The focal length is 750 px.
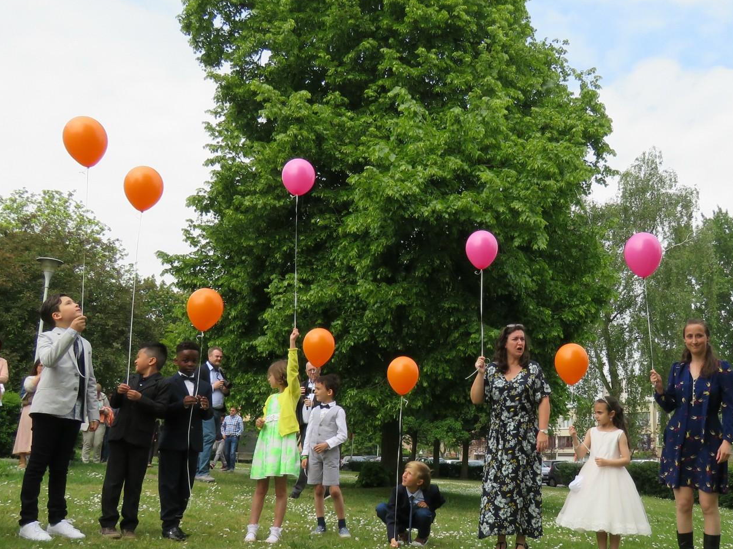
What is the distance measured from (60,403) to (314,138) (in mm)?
9862

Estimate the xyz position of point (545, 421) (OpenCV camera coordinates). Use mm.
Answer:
(1868, 1531, 7578)

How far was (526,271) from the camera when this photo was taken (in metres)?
14.8

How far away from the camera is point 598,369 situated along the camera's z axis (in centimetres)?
3469

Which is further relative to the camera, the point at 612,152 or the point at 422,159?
the point at 612,152

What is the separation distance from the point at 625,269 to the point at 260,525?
1140 inches

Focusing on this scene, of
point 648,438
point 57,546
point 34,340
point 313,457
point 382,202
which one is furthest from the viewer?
point 648,438

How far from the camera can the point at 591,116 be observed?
18877 mm

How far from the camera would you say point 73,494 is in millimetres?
11618

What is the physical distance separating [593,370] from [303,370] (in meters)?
23.2

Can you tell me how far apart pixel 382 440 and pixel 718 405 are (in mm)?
12868

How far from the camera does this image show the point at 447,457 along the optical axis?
7728cm

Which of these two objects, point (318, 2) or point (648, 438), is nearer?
point (318, 2)

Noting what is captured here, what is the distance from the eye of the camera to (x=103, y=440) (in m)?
21.5

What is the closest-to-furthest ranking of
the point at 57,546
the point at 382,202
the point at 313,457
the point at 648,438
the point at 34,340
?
the point at 57,546, the point at 313,457, the point at 382,202, the point at 34,340, the point at 648,438

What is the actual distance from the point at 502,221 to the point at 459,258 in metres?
1.61

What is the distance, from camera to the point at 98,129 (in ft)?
32.2

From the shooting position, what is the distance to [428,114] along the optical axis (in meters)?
15.8

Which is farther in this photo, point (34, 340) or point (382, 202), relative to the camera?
point (34, 340)

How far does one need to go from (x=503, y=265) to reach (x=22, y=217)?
97.9ft

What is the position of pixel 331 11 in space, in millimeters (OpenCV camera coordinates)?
(-732, -5878, 17048)

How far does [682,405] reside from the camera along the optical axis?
701 cm

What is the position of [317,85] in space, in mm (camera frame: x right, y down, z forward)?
(-1159, -4611, 18606)
